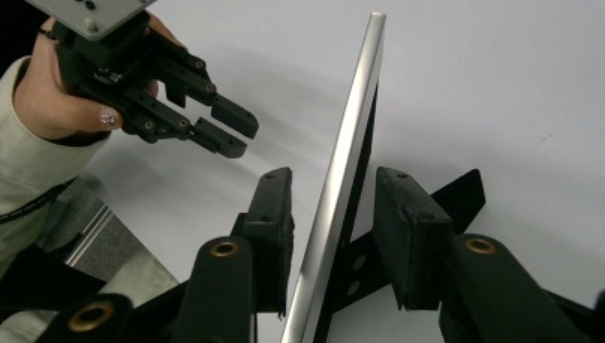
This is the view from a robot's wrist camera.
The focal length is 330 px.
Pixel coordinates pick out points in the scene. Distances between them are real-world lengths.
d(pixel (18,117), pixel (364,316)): 29.9 cm.
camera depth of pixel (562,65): 24.9 cm.
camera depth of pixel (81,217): 140.3 cm.
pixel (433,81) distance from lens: 28.3 cm.
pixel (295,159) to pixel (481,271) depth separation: 24.4 cm.
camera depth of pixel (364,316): 23.1 cm.
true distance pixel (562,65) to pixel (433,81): 9.4 cm.
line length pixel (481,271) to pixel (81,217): 167.4 cm.
